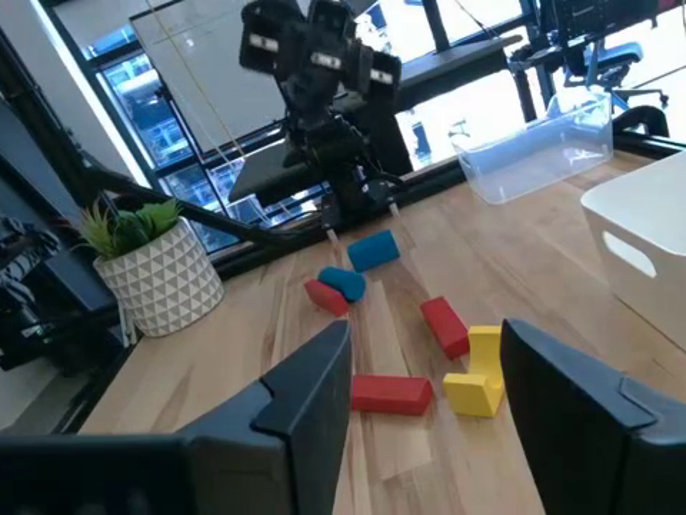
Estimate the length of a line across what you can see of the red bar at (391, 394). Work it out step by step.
Physical size ≈ 2.8 cm
Endpoints: (390, 414), (393, 375)
Size in pixels = √((393 − 390)² + (414 − 375)²) = 39 px
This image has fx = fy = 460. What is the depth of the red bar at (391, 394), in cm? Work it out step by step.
Distance from the camera = focal length × physical size ÷ size in pixels = 460 × 2.8 ÷ 39 = 33.0 cm
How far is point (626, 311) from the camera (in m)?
0.347
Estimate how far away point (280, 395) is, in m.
0.069
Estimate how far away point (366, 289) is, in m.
0.540
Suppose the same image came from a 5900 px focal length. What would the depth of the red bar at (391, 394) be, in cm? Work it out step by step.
Distance from the camera = focal length × physical size ÷ size in pixels = 5900 × 2.8 ÷ 39 = 423.6 cm
